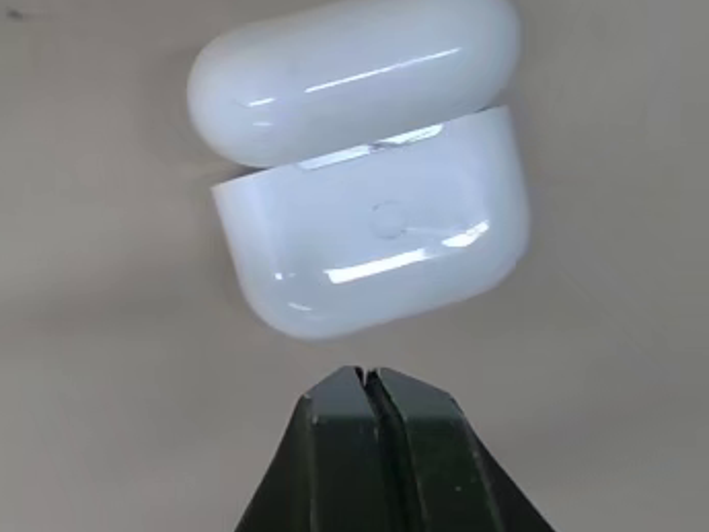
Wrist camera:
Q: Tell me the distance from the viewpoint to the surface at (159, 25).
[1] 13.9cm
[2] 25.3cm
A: 1
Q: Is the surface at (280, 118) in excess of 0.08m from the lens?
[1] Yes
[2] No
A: 1
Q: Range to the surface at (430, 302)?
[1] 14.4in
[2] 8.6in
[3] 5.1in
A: 3
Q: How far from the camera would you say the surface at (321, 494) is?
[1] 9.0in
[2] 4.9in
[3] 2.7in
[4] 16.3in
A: 3
